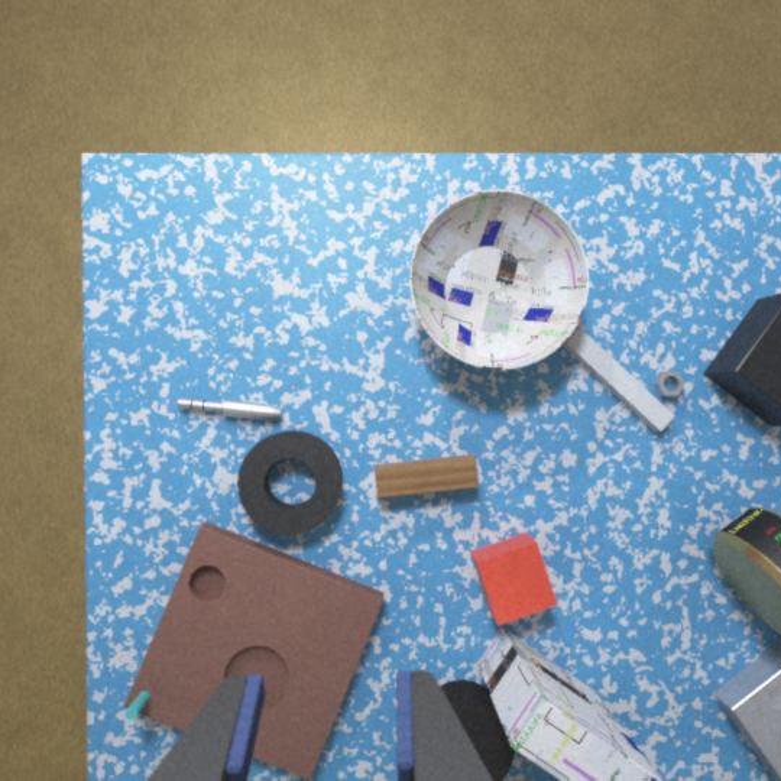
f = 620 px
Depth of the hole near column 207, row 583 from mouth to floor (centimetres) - 1 cm
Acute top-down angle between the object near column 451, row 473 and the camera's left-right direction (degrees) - 6°
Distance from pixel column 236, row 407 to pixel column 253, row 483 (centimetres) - 5 cm
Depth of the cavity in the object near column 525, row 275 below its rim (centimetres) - 4 cm
